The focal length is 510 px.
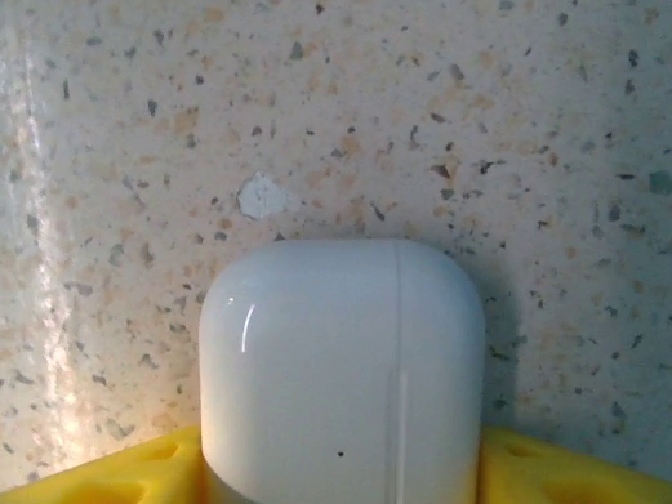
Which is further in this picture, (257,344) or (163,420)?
(163,420)

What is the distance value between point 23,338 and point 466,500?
8.2 cm

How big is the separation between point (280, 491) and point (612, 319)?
0.066 m

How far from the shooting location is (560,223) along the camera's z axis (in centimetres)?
9.1

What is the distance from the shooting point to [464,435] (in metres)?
0.075

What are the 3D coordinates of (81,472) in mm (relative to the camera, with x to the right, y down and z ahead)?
(-37, 32, 71)

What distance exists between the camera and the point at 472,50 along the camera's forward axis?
88 millimetres

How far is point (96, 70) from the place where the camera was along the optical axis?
0.285ft

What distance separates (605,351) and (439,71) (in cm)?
5.9

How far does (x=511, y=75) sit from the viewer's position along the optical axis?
8.8 centimetres

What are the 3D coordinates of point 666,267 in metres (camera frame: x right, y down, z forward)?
(0.060, 0.003, 0.092)

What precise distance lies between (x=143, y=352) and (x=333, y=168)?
4.8cm

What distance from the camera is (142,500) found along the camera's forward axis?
2.55 inches

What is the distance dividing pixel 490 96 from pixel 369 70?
2.2cm

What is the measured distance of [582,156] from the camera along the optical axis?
9.0cm

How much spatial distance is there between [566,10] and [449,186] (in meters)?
0.036

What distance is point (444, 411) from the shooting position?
0.073m

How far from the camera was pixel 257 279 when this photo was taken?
0.246ft

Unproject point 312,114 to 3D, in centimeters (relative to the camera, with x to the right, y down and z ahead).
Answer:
(-0.4, -2.4, 8.8)
